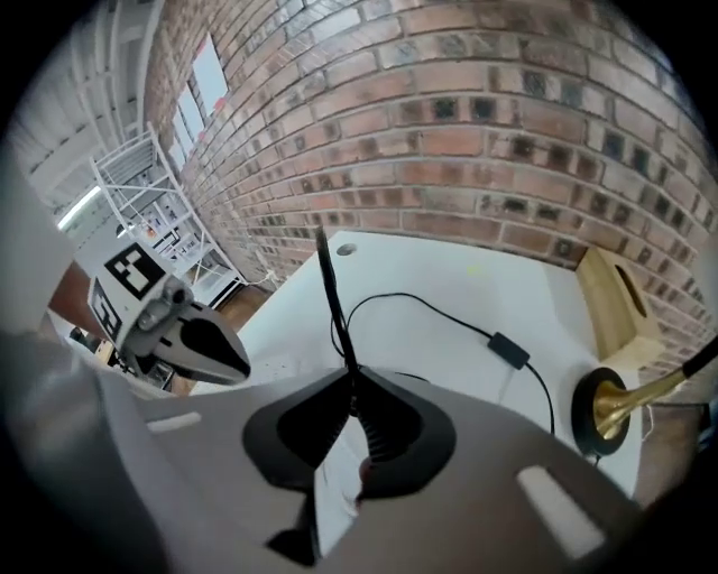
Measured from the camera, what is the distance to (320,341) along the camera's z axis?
274 millimetres

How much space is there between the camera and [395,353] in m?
0.23

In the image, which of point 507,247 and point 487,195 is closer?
point 487,195

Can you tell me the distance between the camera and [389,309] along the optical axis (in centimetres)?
28.9

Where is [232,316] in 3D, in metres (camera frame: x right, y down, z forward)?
(-1.297, 0.334, 1.506)

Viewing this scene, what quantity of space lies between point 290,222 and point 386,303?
556 mm

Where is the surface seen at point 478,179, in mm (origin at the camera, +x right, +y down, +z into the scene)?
(235, -204, 256)

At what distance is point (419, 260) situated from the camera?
361mm

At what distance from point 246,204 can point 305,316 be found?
75.2 centimetres

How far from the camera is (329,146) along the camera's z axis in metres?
0.35

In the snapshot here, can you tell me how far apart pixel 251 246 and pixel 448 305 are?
1182 mm

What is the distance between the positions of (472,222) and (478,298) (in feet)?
0.59

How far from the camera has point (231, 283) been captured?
1682 mm

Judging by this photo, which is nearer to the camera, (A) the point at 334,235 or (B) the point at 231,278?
(A) the point at 334,235

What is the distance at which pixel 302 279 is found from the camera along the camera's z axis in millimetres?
406

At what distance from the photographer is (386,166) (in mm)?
330

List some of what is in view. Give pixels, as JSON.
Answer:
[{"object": "black cord", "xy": [333, 302]}]

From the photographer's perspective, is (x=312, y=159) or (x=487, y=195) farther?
(x=312, y=159)
